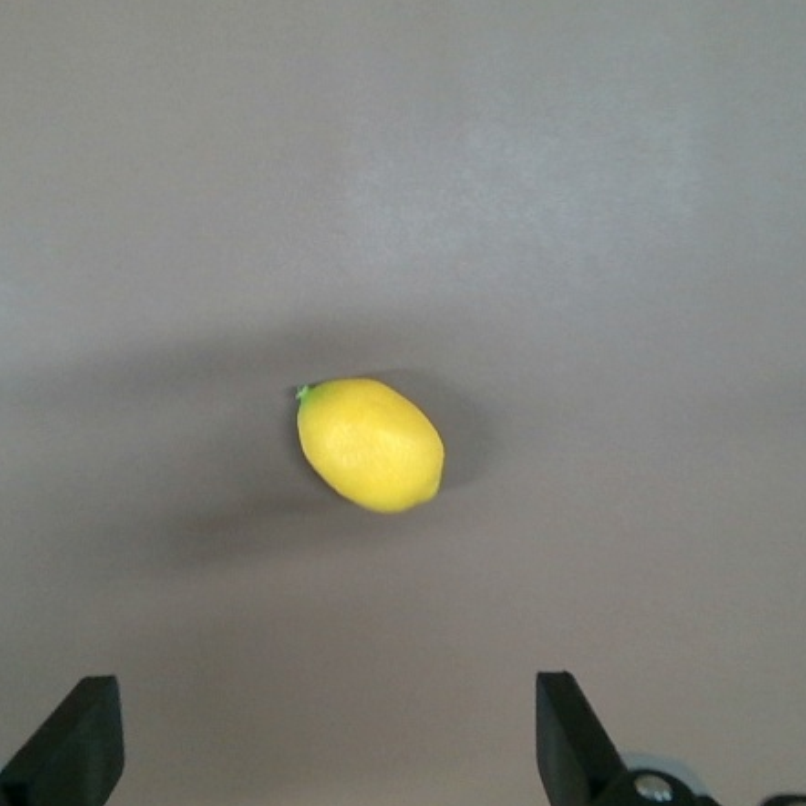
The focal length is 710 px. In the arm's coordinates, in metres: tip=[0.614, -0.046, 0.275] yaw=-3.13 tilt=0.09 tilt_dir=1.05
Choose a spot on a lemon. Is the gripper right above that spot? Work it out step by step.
Lemon: pixel (369, 442)
Spot straight below the gripper: (371, 458)
Offset right in the image ≈ -0.001 m
Offset up in the image ≈ 0.009 m
Image right, in the arm's axes = (cos(yaw), sin(yaw)) = (cos(-3.13), sin(-3.13)) = (-1.000, -0.012)
Image up, in the arm's axes = (-sin(yaw), cos(yaw)) = (0.012, -1.000)
Move = offset right × image right + offset up × image up = -0.001 × (-1.000, -0.012) + 0.009 × (0.012, -1.000) = (0.001, -0.009) m
New position = tip + move = (0.614, -0.046) + (0.001, -0.009) = (0.615, -0.055) m
Distance to move = √(0.001² + (-0.009)²) = 0.009 m
Lined up (within 0.02 m)? 0.009 < 0.02, so yes
